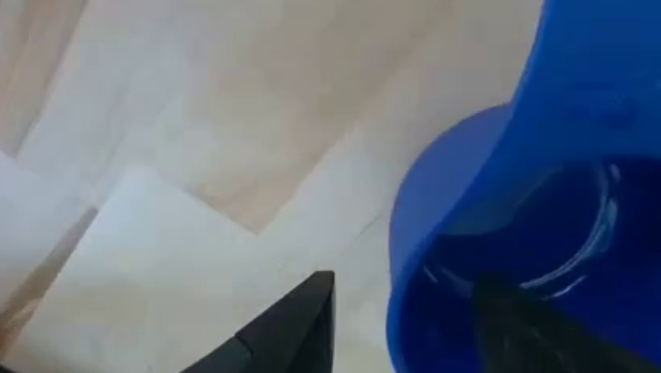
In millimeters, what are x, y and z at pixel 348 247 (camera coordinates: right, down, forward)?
(6, 21, 172)

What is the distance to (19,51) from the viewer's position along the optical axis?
0.147 meters

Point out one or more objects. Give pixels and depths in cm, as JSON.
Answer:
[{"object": "blue cup", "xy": [575, 290], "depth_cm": 15.7}]

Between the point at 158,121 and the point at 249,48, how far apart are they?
0.116 ft

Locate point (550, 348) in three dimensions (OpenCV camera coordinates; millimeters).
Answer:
(31, 23, 69)

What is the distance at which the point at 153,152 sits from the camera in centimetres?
15.9

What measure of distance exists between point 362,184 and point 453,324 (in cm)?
5.2

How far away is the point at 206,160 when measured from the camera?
0.159 meters

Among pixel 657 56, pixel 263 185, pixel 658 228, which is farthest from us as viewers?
pixel 263 185

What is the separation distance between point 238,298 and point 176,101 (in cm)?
7.2

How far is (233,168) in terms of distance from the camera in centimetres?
16.0

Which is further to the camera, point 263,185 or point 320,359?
point 263,185

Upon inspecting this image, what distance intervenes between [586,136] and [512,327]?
4.1 cm

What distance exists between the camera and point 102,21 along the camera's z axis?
0.143 meters

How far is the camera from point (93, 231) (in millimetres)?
172

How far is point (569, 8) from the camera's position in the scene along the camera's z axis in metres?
0.090

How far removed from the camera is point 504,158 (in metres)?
0.098

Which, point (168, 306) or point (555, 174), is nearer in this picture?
point (555, 174)
